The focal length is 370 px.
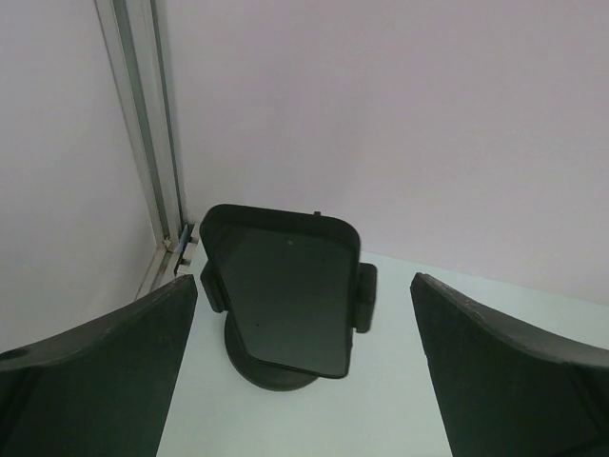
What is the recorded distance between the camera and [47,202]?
208 mm

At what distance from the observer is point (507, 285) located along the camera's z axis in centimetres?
45.1

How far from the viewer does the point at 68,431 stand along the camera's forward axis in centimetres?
7.1

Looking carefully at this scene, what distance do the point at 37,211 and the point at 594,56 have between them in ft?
1.10

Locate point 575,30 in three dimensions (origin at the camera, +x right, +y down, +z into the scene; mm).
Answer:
(155, -117, 214)

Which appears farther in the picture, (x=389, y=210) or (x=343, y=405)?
(x=389, y=210)

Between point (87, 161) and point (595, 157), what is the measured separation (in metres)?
0.37

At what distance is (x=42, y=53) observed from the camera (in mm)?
178

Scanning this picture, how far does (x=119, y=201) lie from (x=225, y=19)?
0.535 feet

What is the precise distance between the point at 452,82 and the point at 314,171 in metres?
0.14

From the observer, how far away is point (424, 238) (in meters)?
0.40

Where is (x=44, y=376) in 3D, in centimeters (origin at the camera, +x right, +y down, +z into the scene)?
(-4.6, 2.5, 6.4)

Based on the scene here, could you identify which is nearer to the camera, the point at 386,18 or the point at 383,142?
the point at 386,18

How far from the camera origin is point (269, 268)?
0.570 ft

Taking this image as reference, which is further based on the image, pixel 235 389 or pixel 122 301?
pixel 122 301

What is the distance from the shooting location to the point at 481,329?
0.09 metres

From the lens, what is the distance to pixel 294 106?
28.5 cm

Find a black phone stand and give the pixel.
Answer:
(276, 366)
